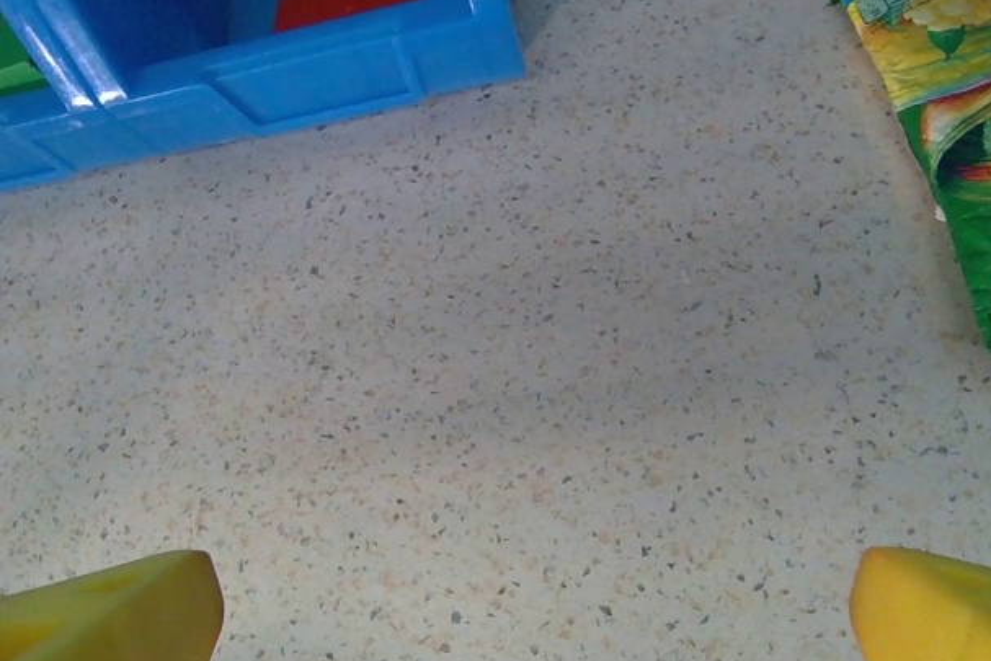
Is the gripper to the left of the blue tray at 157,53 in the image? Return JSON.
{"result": false}
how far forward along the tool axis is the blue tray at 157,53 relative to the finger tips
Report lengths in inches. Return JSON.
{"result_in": 8.0}
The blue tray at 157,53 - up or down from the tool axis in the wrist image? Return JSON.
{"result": "up"}
